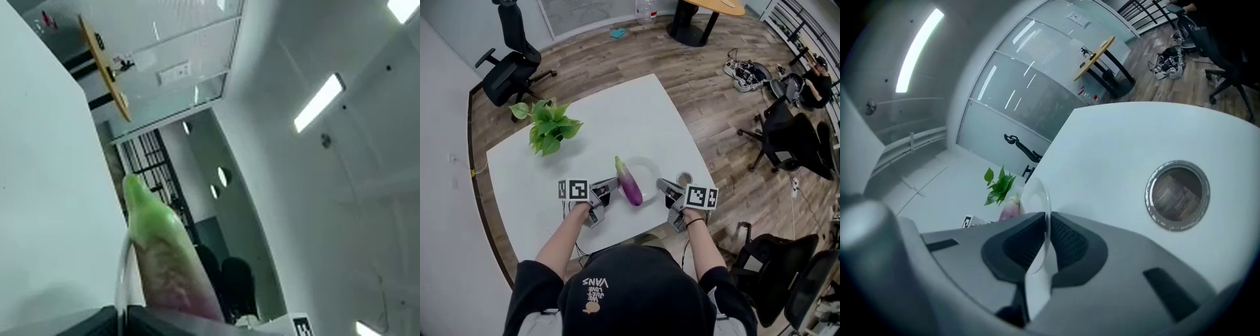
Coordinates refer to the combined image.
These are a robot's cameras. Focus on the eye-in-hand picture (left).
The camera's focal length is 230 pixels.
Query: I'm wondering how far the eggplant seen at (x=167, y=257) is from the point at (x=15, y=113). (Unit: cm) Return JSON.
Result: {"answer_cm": 19.1}
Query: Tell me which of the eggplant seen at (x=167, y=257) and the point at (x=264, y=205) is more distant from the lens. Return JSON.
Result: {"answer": "point at (x=264, y=205)"}
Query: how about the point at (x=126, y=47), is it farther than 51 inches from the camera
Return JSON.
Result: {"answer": true}
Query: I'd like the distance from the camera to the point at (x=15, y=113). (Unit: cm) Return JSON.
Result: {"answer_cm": 16.5}
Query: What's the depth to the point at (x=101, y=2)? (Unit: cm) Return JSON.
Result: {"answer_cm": 163.7}
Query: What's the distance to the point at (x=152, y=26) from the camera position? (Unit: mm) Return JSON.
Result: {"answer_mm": 2211}
